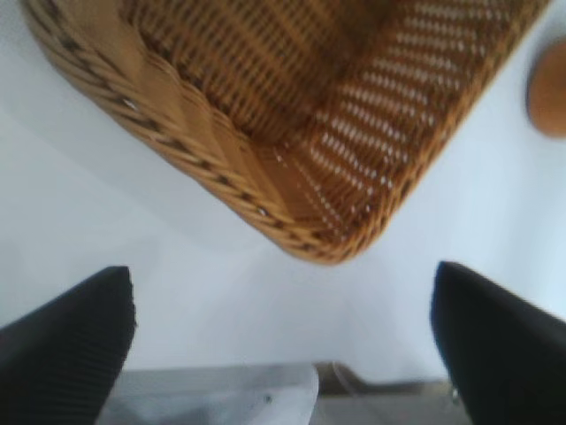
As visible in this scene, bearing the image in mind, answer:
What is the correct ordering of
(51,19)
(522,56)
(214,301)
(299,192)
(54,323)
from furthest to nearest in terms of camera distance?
(522,56), (214,301), (299,192), (51,19), (54,323)

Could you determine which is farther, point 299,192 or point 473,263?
point 473,263

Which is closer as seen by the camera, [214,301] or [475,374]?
[475,374]

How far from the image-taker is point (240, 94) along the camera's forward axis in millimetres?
264

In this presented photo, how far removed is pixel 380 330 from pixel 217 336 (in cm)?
16.0

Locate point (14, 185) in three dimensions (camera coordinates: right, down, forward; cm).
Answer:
(-14.3, -0.8, 24.1)

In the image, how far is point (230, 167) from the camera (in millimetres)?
197

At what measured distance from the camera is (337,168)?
266mm

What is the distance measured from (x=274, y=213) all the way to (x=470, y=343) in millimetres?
115

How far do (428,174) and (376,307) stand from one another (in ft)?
0.406

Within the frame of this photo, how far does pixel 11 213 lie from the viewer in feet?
0.801

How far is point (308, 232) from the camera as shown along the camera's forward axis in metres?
0.217

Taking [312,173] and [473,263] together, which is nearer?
[312,173]

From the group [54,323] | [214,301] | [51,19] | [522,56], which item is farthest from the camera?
[522,56]

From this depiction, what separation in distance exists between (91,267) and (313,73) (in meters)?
0.178

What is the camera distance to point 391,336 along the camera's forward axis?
423 mm

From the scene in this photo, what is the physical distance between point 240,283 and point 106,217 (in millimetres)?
104

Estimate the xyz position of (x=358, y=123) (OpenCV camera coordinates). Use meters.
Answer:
(0.042, -0.046, 0.274)

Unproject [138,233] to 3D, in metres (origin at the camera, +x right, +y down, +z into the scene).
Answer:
(-0.091, 0.020, 0.278)

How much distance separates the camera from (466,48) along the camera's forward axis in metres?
0.251

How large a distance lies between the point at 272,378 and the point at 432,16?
0.945 ft

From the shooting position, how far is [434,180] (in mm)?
387

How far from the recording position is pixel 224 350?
337mm
